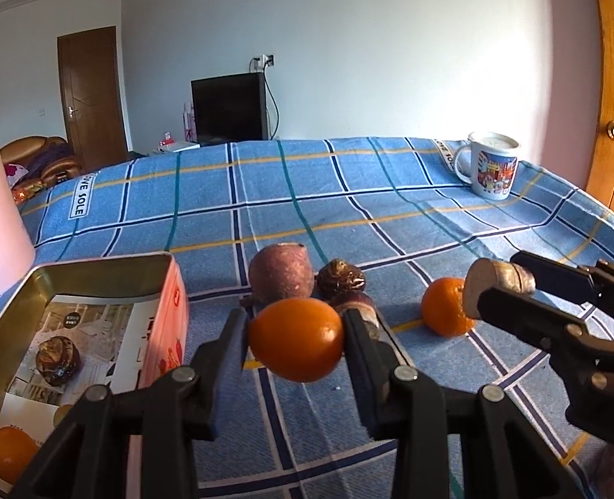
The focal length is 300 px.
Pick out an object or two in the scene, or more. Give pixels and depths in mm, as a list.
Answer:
- printed mug [494, 171]: 399 mm
- dark brown fruit [57, 359]: 139 mm
- open pink tin [164, 318]: 160 mm
- round purple fruit [281, 271]: 202 mm

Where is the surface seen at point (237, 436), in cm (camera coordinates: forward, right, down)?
(13.7, -3.7, 10.2)

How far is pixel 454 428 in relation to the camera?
6.5cm

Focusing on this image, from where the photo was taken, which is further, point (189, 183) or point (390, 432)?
point (189, 183)

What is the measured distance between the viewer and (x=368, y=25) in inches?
41.78

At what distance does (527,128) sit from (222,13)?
1.99 m

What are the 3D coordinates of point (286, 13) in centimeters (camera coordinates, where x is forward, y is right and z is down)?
(127.6, -9.6, -130.3)

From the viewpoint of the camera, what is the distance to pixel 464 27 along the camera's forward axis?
809 millimetres

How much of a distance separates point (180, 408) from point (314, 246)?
0.25 meters

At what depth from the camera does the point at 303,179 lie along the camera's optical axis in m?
0.41

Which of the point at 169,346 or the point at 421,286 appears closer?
the point at 169,346

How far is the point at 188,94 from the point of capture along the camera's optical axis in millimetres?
2190

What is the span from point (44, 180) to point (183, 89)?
167.0 centimetres

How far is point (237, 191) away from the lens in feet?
1.27

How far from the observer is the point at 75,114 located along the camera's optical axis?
2.79m

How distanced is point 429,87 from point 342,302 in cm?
122.0

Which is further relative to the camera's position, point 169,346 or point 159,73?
point 159,73

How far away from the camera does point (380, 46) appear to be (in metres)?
1.08
